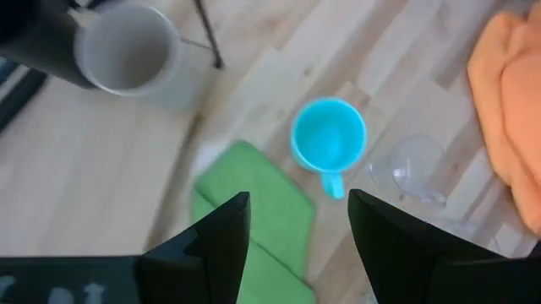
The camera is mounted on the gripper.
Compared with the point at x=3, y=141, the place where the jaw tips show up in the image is lower.
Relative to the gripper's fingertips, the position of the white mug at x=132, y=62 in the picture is higher.
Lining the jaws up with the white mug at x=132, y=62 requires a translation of 16 cm to the left and 5 cm up.
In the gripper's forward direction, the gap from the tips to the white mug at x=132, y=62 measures 21 cm.
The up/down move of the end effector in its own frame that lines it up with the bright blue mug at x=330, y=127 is 4 cm down.
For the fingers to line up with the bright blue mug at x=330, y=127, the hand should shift 7 cm to the right.
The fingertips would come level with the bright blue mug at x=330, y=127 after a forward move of 27 cm.
